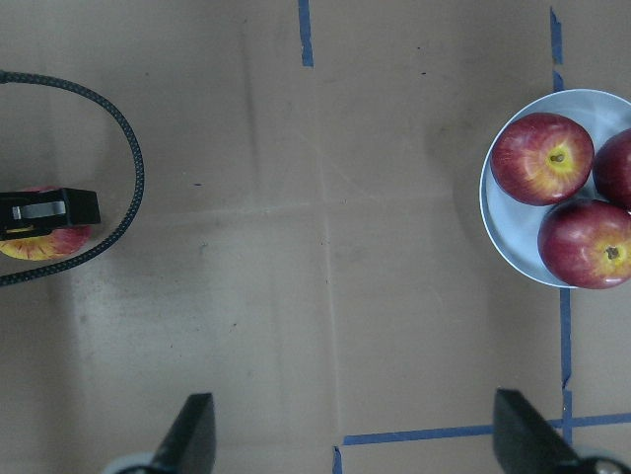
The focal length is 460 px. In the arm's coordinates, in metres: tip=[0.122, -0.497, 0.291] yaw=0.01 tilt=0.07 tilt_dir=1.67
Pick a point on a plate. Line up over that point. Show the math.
Plate: at (511, 221)
Spot straight below the gripper: (333, 288)
Error right in the picture ~ 0.168 m
Error up in the picture ~ 0.062 m
Picture right, in the arm's axes = (cos(yaw), sin(yaw)) = (cos(0.01), sin(0.01)) = (1.000, 0.010)
Picture up, in the arm's axes = (-sin(yaw), cos(yaw)) = (-0.010, 1.000)
Move = error right * picture right + error up * picture up = 0.168 * (1.000, 0.010) + 0.062 * (-0.010, 1.000) = (0.167, 0.064) m
Goal = tip + move = (0.122, -0.497) + (0.167, 0.064) = (0.289, -0.433) m
Distance to move = sqrt(0.167**2 + 0.064**2) = 0.179 m
Lined up to begin with (within 0.02 m)? 0.179 >= 0.02, so no
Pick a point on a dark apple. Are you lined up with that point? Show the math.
Dark apple: at (612, 162)
Spot straight below the gripper: (333, 288)
Error right in the picture ~ 0.240 m
Error up in the picture ~ 0.113 m
Picture right, in the arm's axes = (cos(yaw), sin(yaw)) = (cos(0.01), sin(0.01)) = (1.000, 0.010)
Picture up, in the arm's axes = (-sin(yaw), cos(yaw)) = (-0.010, 1.000)
Move = error right * picture right + error up * picture up = 0.240 * (1.000, 0.010) + 0.113 * (-0.010, 1.000) = (0.239, 0.115) m
Goal = tip + move = (0.122, -0.497) + (0.239, 0.115) = (0.361, -0.382) m
Distance to move = sqrt(0.239**2 + 0.115**2) = 0.265 m
Lined up (within 0.02 m)? 0.265 >= 0.02, so no
